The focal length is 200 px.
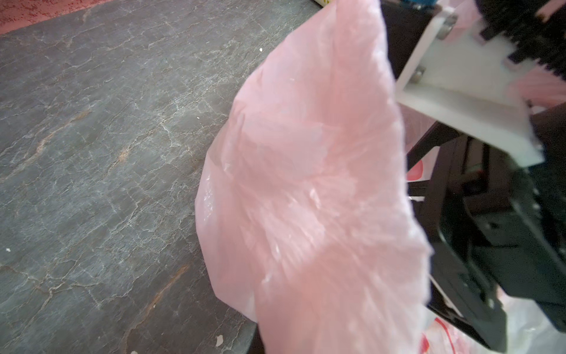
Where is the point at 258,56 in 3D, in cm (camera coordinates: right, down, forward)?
(-4.0, -19.7, 35.3)

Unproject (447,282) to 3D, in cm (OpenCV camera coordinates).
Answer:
(6.6, 4.0, 7.9)

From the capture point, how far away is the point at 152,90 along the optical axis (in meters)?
0.313

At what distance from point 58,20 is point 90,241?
42.4 cm

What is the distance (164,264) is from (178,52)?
325mm

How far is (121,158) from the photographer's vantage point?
266mm

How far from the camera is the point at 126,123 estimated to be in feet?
0.944

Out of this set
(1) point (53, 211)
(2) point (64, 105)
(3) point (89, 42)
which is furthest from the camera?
(3) point (89, 42)

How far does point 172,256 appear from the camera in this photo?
222 millimetres

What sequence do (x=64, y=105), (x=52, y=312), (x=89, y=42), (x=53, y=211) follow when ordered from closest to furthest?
1. (x=52, y=312)
2. (x=53, y=211)
3. (x=64, y=105)
4. (x=89, y=42)

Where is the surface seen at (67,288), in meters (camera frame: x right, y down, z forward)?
(-0.222, 0.110, 0.206)

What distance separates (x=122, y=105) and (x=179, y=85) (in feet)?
0.285

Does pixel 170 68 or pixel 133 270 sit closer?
pixel 133 270

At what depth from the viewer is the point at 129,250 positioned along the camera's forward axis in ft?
0.730

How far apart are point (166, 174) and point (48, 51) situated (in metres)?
0.328

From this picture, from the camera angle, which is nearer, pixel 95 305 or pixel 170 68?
pixel 95 305

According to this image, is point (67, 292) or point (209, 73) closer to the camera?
point (67, 292)

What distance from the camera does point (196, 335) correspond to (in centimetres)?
19.5

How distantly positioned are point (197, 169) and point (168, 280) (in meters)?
0.123

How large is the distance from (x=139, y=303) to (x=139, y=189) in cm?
12.1

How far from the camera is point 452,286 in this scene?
78 mm

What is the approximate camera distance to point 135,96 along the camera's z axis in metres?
0.307

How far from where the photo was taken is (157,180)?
0.838 feet
